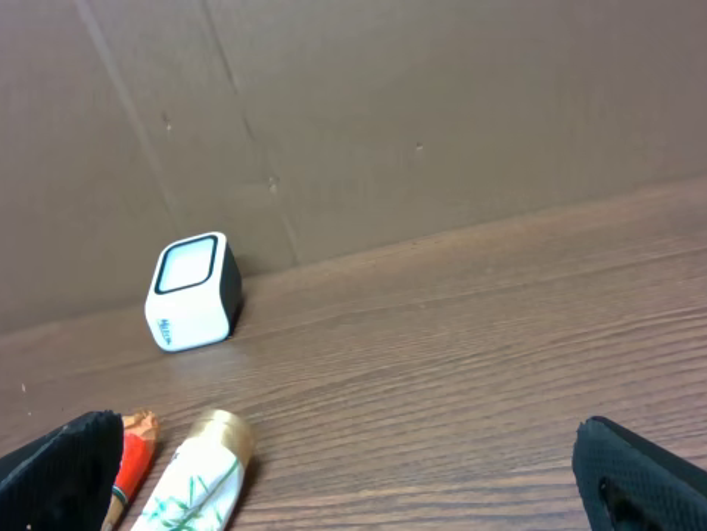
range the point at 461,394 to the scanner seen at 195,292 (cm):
30.5
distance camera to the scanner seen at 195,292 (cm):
51.6
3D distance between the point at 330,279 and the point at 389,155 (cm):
17.0
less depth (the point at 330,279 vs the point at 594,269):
point at 594,269
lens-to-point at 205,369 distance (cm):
48.7
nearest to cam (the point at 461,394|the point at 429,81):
point at 461,394
